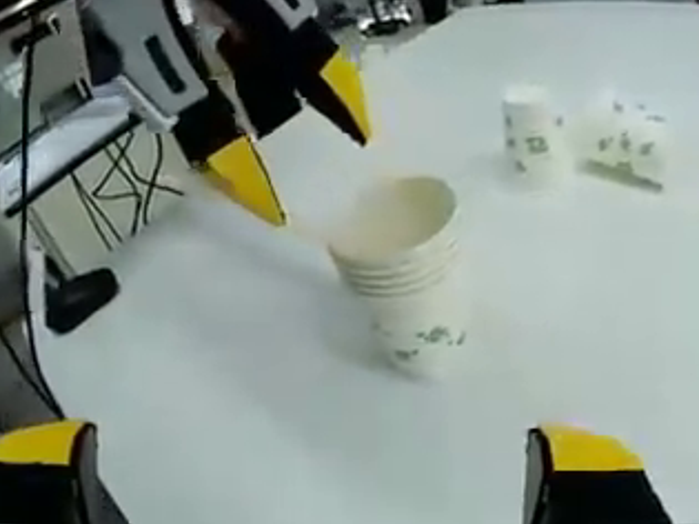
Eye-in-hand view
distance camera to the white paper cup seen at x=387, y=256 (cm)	21.0
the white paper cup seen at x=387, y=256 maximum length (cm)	11.2
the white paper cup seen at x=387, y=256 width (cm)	5.7
